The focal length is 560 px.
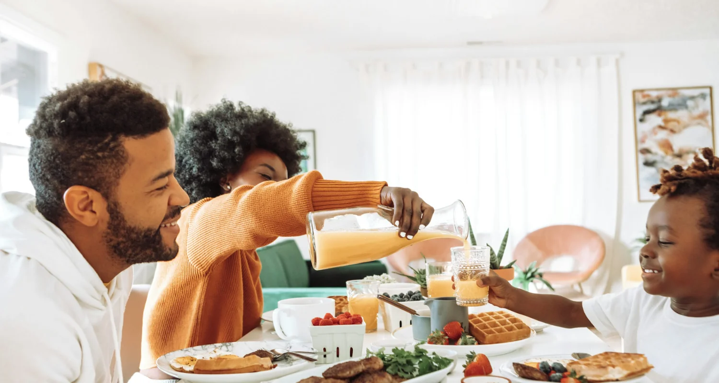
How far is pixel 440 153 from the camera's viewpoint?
566 cm

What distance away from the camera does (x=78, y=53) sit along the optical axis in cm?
366

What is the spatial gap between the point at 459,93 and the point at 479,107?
0.25m

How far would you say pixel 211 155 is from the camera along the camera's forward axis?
81.4 inches

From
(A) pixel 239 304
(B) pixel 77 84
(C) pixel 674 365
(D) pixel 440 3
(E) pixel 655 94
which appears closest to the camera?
(B) pixel 77 84

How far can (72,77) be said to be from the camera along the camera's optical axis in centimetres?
361

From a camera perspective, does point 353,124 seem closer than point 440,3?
No

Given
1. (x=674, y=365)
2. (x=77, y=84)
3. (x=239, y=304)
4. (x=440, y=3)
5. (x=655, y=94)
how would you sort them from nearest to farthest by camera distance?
1. (x=77, y=84)
2. (x=674, y=365)
3. (x=239, y=304)
4. (x=440, y=3)
5. (x=655, y=94)

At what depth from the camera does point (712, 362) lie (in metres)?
1.20

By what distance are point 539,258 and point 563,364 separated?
4651 millimetres

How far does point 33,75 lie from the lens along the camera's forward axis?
3.32m

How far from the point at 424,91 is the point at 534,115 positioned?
112 centimetres

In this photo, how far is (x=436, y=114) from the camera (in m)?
5.68

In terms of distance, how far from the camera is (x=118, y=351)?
43.3 inches

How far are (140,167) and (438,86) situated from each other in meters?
4.94

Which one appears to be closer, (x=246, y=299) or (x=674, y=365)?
(x=674, y=365)

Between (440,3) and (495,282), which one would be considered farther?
(440,3)

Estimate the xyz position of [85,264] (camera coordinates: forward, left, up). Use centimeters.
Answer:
(96, 47, -12)

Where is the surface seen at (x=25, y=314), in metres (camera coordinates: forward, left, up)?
(0.81, 0.48, -0.18)

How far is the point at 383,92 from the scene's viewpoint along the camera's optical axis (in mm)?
5695

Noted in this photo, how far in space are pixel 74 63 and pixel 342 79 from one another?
2756 mm

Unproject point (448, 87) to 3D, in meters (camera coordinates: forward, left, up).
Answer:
(5.70, -0.91, 1.06)

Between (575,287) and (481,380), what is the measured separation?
5100 millimetres
